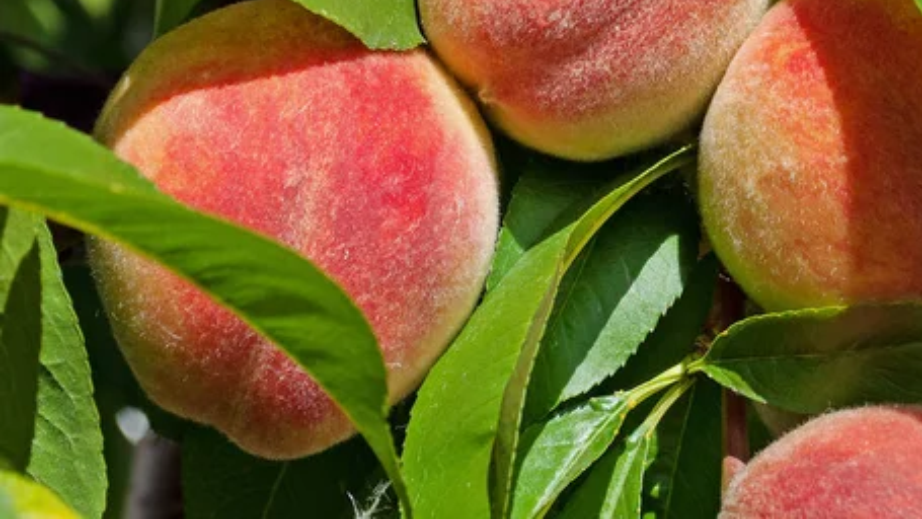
The real-world width of the ripe peach near 306,191 is close to 68 millimeters.
